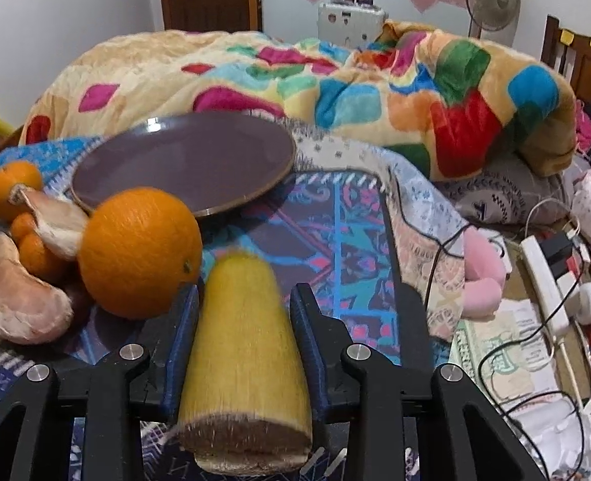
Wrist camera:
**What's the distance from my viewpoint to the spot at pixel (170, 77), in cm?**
53.1

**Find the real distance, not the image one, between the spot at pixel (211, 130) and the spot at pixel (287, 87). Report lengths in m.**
0.292

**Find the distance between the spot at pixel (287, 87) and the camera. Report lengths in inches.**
20.9

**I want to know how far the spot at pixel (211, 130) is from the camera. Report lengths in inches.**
11.9

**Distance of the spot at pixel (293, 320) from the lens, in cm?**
10.6

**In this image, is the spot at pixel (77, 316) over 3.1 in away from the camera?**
yes

